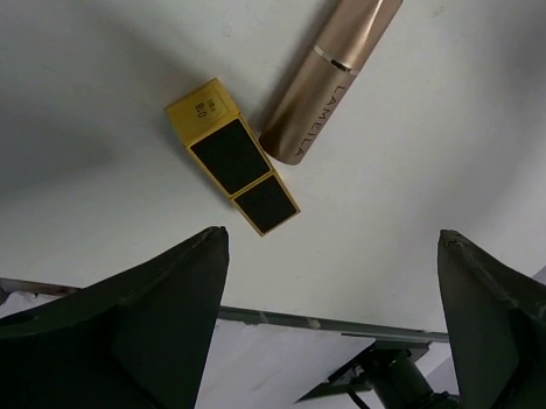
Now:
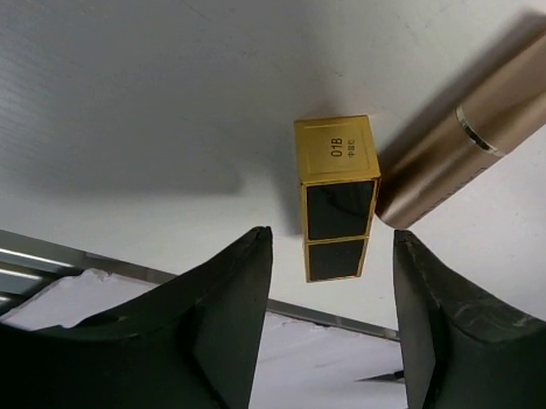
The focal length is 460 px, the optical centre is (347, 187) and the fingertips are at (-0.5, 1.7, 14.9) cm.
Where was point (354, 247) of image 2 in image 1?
[272, 187]
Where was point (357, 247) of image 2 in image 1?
[274, 185]
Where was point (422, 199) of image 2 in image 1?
[301, 129]
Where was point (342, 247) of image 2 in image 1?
[262, 191]
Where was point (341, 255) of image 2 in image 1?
[268, 199]
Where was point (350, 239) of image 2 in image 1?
[262, 180]
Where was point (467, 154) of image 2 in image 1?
[326, 75]
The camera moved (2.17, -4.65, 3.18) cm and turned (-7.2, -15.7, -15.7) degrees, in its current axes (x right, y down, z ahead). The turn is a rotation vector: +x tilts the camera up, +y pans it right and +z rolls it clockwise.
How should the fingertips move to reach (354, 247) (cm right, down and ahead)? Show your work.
Same point in image 1: (272, 187)
Lens distortion: small
With the camera's turn undone = (272, 187) rotated by (7.2, 15.7, 15.7) degrees = (408, 126)
Disparity in y = 126 - 247 = -121 px
Pixels from centre = 126 - 187 = -61 px
Depth = (focal length × move down - pixels from centre × move ahead) / disparity = (460 × (-4.65) - (-61) × 3.18) / (-121) = (-2139 - (-193.98)) / (-121) = -1945.02 / (-121) = 16.1 cm
Right of the camera = (x - centre x) × depth / focal length = (354 - 347) × 16.1 / 460 = 0.2 cm
Down from the camera = (y - centre y) × depth / focal length = (247 - 187) × 16.1 / 460 = 2.1 cm
From the fingertips = (right, down, depth) - fingertips = (0.2, 2.1, 16.1) - (-0.5, 1.7, 14.9) = (0.7, 0.4, 1.2) cm
Between the fingers? maybe
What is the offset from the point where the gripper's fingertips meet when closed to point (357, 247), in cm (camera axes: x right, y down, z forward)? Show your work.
Same point in image 1: (274, 185)
Lens distortion: small
With the camera's turn undone = (274, 185) rotated by (7.2, 15.7, 15.7) degrees = (411, 125)
Disparity in y = 125 - 247 = -122 px
Pixels from centre = 125 - 187 = -62 px
Depth = (focal length × move down - pixels from centre × move ahead) / disparity = (460 × (-4.65) - (-62) × 3.18) / (-122) = (-2139 - (-197.16)) / (-122) = -1941.84 / (-122) = 15.9 cm
Right of the camera = (x - centre x) × depth / focal length = (357 - 347) × 15.9 / 460 = 0.3 cm
Down from the camera = (y - centre y) × depth / focal length = (247 - 187) × 15.9 / 460 = 2.1 cm
From the fingertips = (right, down, depth) - fingertips = (0.3, 2.1, 15.9) - (-0.5, 1.7, 14.9) = (0.8, 0.4, 1.0) cm
Between the fingers? maybe
